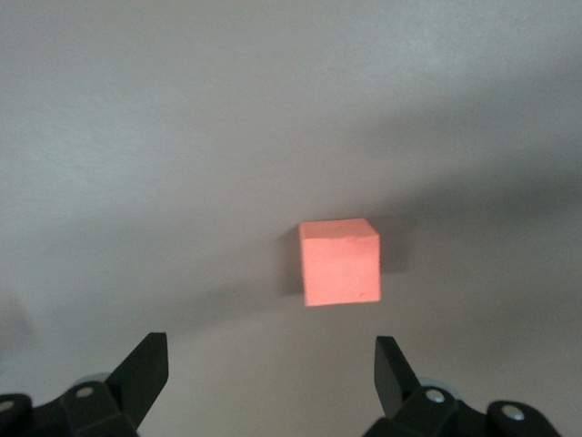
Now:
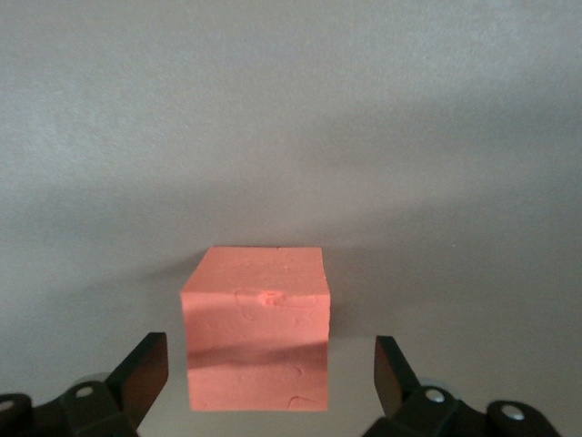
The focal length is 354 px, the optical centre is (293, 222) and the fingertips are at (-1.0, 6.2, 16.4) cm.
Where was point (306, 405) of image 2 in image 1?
[368, 298]
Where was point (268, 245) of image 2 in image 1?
[334, 219]
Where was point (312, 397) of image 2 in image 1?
[371, 293]
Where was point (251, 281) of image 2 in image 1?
[336, 233]
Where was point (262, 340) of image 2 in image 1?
[345, 261]
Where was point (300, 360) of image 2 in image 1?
[364, 271]
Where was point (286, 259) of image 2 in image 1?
[349, 224]
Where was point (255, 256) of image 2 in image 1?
[330, 224]
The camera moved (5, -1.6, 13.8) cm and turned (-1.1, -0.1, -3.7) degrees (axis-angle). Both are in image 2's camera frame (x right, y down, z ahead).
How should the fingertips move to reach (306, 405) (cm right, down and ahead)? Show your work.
In image 1: (368, 298)
Lens distortion: small
Corrected for the turn = (368, 298) rotated by (1.1, 0.1, 3.7) degrees = (364, 296)
Parallax in y = 296 - 405 = -109 px
Pixels from centre = 296 - 222 = 74 px
Depth = (focal length · move down - pixels from centre · move ahead) / parallax = (354 · (-1.6) - 74 · 13.8) / (-109) = (-566.4 - 1021.2) / (-109) = -1587.6 / (-109) = 14.6 cm
Right of the camera = (x - centre x) · depth / focal length = (306 - 293) · 14.6 / 354 = 0.5 cm
Down from the camera = (y - centre y) · depth / focal length = (405 - 222) · 14.6 / 354 = 7.5 cm
From the fingertips = (right, down, depth) - fingertips = (0.5, 7.5, 14.6) - (-1.0, 6.2, 16.4) = (1.5, 1.3, -1.8) cm
Between the fingers? maybe
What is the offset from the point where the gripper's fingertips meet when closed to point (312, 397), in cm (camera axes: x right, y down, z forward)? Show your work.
In image 1: (371, 293)
Lens distortion: small
Corrected for the turn = (371, 293) rotated by (1.1, 0.1, 3.7) degrees = (367, 291)
Parallax in y = 291 - 397 = -106 px
Pixels from centre = 291 - 222 = 69 px
Depth = (focal length · move down - pixels from centre · move ahead) / parallax = (354 · (-1.6) - 69 · 13.8) / (-106) = (-566.4 - 952.2) / (-106) = -1518.6 / (-106) = 14.3 cm
Right of the camera = (x - centre x) · depth / focal length = (312 - 293) · 14.3 / 354 = 0.8 cm
Down from the camera = (y - centre y) · depth / focal length = (397 - 222) · 14.3 / 354 = 7.1 cm
From the fingertips = (right, down, depth) - fingertips = (0.8, 7.1, 14.3) - (-1.0, 6.2, 16.4) = (1.8, 0.9, -2.1) cm
Between the fingers? yes
